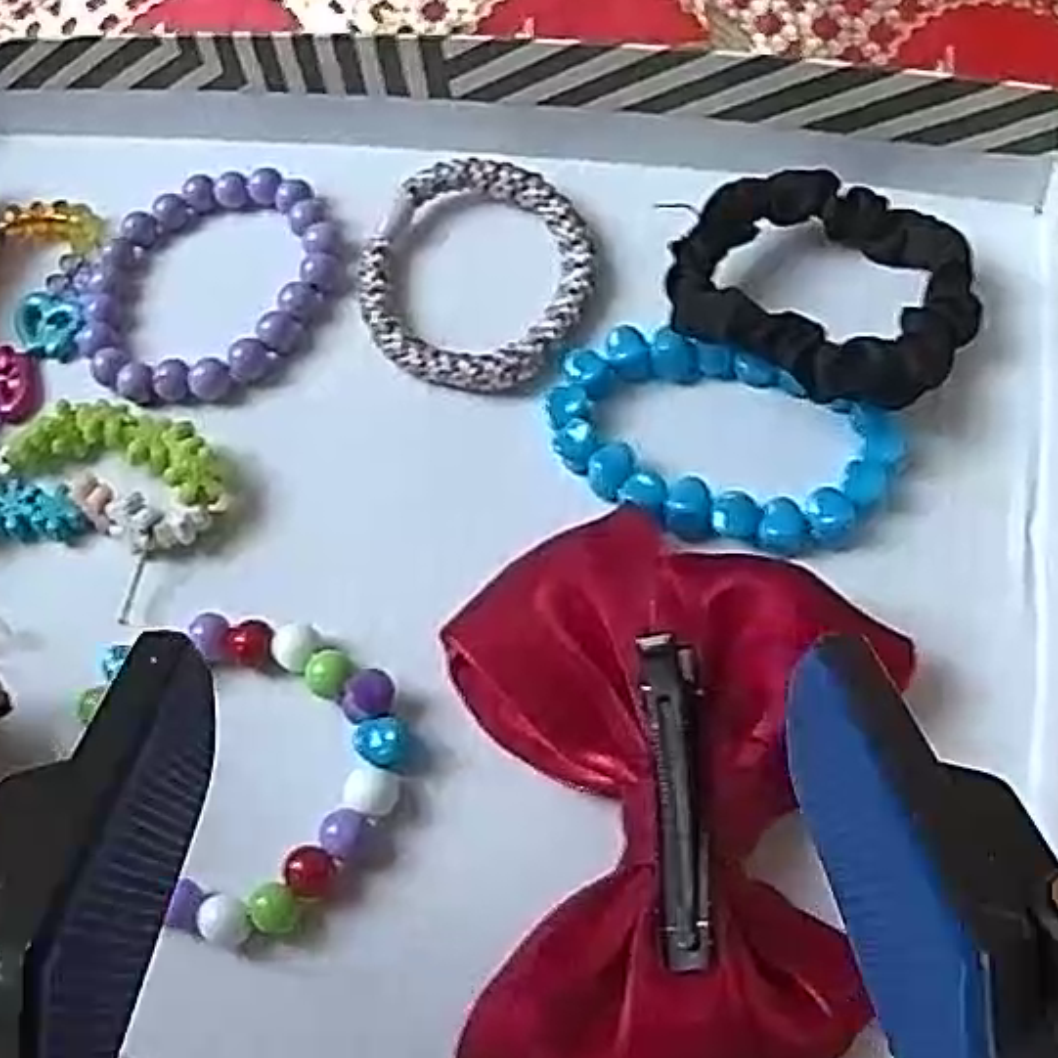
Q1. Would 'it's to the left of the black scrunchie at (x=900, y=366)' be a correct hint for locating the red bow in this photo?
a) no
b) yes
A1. b) yes

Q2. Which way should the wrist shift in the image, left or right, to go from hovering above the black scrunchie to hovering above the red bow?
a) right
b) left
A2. b) left

